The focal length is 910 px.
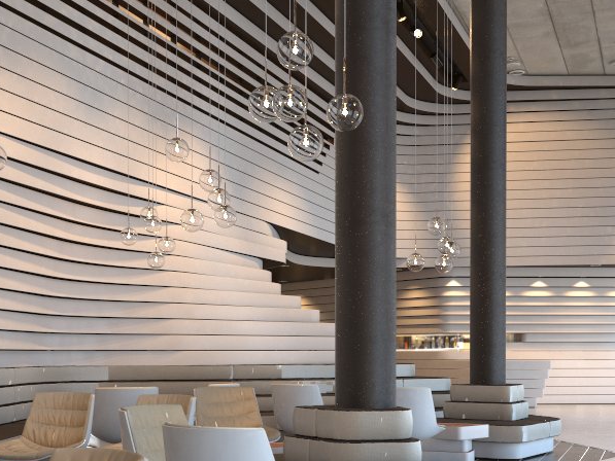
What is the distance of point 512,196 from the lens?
17.6m

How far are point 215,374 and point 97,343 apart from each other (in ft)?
4.60

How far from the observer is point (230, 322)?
1072 centimetres

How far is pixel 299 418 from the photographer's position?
5.47m

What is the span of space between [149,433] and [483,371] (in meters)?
5.36

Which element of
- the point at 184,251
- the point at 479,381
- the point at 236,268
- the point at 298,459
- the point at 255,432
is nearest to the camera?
the point at 255,432

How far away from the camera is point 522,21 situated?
577 inches

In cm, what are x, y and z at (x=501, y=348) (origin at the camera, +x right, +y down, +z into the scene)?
(204, 123, 951)

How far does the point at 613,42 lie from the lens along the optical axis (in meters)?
15.6

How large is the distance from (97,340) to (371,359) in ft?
17.3

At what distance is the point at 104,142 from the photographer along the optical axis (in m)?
9.13

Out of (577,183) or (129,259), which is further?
(577,183)

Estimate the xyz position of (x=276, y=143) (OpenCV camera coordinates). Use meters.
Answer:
(-0.44, -1.22, 13.29)

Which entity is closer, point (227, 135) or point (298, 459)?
point (298, 459)

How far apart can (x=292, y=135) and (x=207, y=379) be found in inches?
254

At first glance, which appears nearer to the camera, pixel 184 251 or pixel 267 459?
pixel 267 459

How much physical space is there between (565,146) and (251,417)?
11.7m

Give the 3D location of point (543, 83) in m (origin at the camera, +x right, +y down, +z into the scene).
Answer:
(4.31, -2.64, 17.31)

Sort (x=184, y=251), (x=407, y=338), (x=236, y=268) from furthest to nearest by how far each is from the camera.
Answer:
1. (x=407, y=338)
2. (x=236, y=268)
3. (x=184, y=251)

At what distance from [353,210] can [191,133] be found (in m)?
5.67

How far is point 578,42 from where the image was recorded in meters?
15.6

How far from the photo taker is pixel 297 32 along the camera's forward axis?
168 inches

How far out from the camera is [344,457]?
5.07 m
